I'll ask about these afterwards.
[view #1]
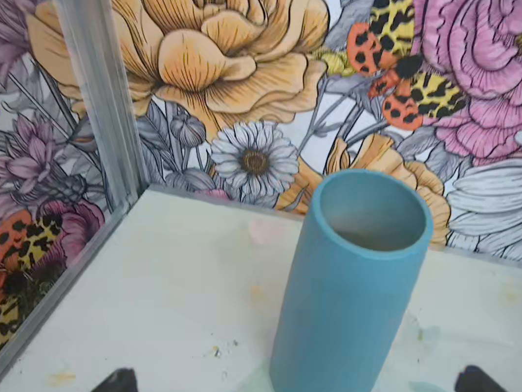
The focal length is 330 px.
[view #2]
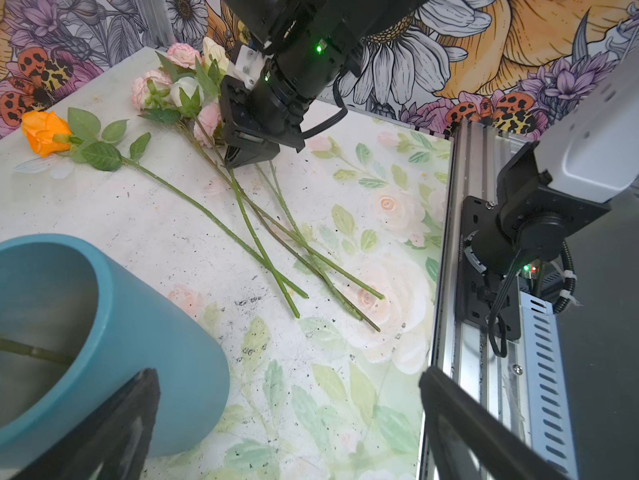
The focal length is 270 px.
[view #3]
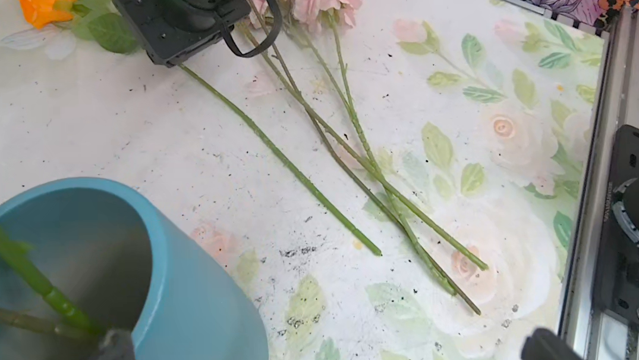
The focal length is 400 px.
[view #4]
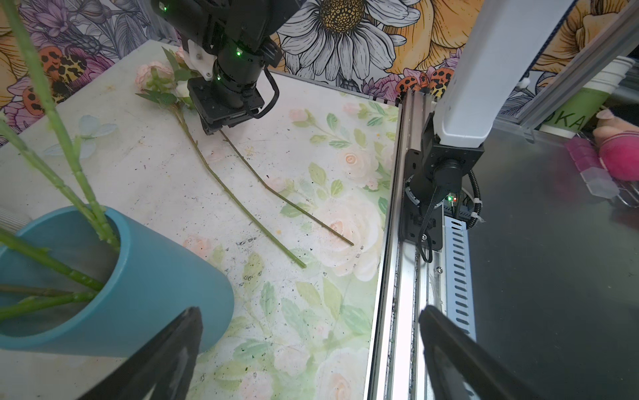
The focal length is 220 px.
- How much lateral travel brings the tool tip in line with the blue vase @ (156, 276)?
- Left by 102 mm
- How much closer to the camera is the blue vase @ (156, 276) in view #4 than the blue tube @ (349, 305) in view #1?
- 39 mm
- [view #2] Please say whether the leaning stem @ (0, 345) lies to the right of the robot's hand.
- No
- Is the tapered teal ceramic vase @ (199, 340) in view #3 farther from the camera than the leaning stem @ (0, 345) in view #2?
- Yes
